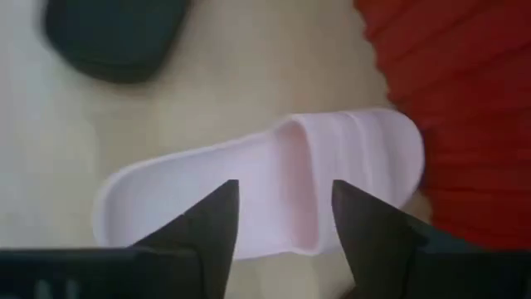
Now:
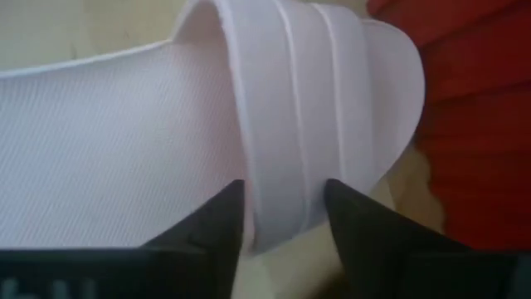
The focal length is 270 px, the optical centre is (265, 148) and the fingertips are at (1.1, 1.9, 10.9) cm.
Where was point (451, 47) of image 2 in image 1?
[442, 134]
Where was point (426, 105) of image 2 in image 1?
[428, 165]
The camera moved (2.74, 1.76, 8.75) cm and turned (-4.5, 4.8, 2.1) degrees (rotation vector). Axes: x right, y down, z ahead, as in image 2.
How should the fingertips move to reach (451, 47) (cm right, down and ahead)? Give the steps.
Match in image 1: (442, 134)
Lens distortion: small
Without the rotation = (442, 134) rotated by (4.5, -4.8, -2.1) degrees = (412, 108)
Shift in y = 108 - 47 = 61 px
Pixels from centre = 108 - 148 = -40 px
Depth = (focal length * move down - pixels from centre * move ahead) / shift = (270 * 1.76 - (-40) * 8.75) / 61 = (475.2 - (-350)) / 61 = 825.2 / 61 = 13.5 cm
Right of the camera = (x - centre x) * depth / focal length = (451 - 265) * 13.5 / 270 = 9.3 cm
Down from the camera = (y - centre y) * depth / focal length = (47 - 148) * 13.5 / 270 = -5.0 cm
From the fingertips = (right, down, depth) - fingertips = (9.3, -5.0, 13.5) - (1.1, 1.9, 10.9) = (8.2, -6.9, 2.6) cm
Between the fingers? no
